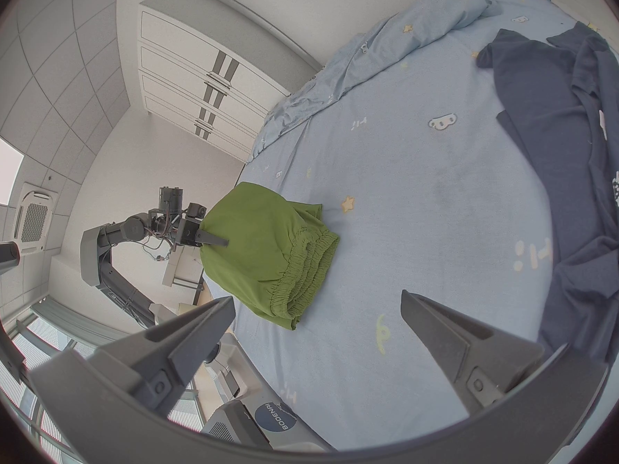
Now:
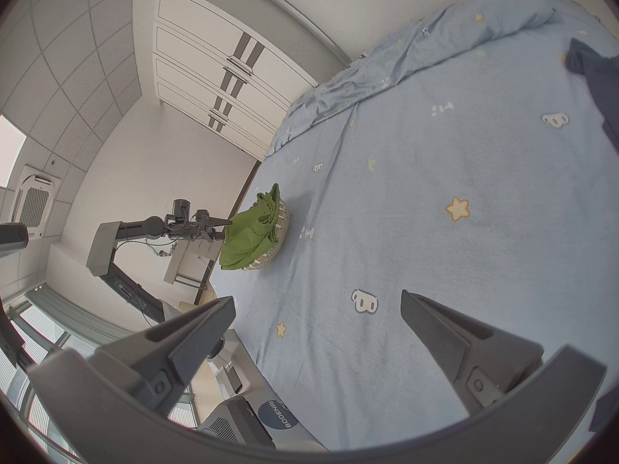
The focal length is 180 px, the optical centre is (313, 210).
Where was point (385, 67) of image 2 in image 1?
[330, 85]
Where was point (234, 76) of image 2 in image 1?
[214, 90]
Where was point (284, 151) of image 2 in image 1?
[259, 158]
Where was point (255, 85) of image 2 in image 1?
[235, 96]
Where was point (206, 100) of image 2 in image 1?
[192, 111]
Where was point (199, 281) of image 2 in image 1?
[196, 283]
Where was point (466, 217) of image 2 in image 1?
[351, 210]
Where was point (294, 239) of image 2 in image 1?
hidden
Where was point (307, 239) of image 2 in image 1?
hidden
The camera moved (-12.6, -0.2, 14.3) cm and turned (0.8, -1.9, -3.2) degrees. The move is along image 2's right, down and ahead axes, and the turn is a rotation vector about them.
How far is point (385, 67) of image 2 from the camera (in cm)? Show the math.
Match in image 1: (330, 85)
Lens distortion: too large to triangulate
Estimated depth ~ 47.6 cm
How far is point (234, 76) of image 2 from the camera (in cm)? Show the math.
Match in image 1: (214, 90)
Lens distortion: too large to triangulate
Estimated depth ~ 123.6 cm
